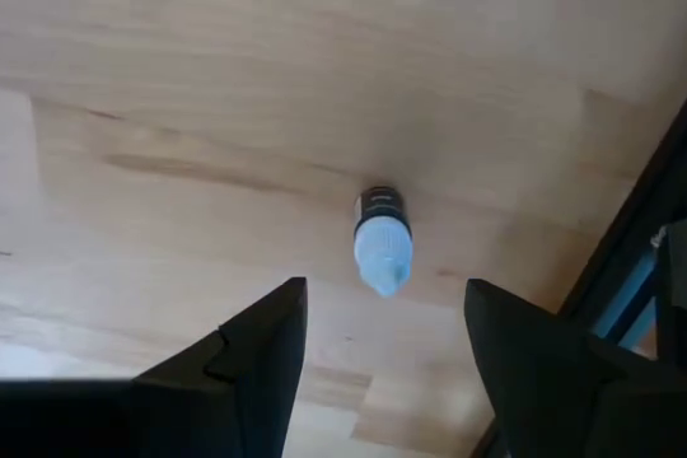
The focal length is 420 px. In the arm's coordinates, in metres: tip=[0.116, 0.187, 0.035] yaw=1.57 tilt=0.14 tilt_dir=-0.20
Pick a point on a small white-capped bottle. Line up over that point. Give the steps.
Small white-capped bottle: at (383, 237)
Going straight down, the gripper lands at: (391, 281)
Error right in the picture ≈ -0.002 m
Error up in the picture ≈ 0.008 m
Picture right, in the arm's axes = (cos(yaw), sin(yaw)) = (cos(1.57), sin(1.57)) = (0.001, 1.000)
Picture up, in the arm's axes = (-sin(yaw), cos(yaw)) = (-1.000, 0.001)
Move = error right * picture right + error up * picture up = -0.002 * (0.001, 1.000) + 0.008 * (-1.000, 0.001) = (-0.008, -0.002) m
Target = tip + move = (0.116, 0.187) + (-0.008, -0.002) = (0.108, 0.185) m
Length of the move = sqrt((-0.008)^2 + (-0.002)^2) = 0.008 m
Lined up already (within 0.02 m)? 0.008 < 0.02, so yes
